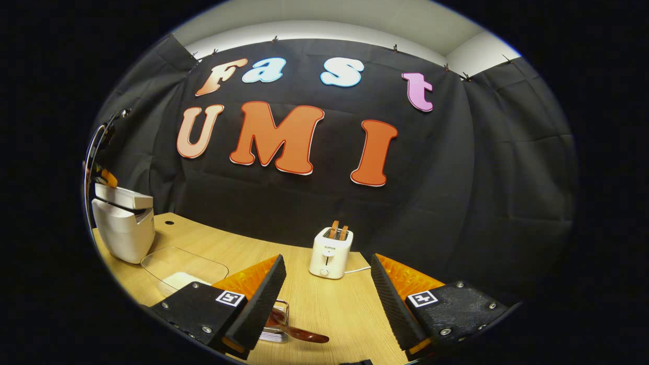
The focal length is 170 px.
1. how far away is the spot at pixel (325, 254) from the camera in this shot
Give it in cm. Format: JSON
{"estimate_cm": 50.6}
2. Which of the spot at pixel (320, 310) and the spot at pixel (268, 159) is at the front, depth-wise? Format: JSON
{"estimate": "spot at pixel (320, 310)"}
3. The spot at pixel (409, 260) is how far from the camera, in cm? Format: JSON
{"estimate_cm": 69.0}
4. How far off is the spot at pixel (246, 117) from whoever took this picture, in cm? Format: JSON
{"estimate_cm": 65.7}
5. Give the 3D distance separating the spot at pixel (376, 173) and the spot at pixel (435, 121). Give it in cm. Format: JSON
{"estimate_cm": 45.9}
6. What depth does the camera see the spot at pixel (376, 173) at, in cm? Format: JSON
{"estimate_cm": 70.3}
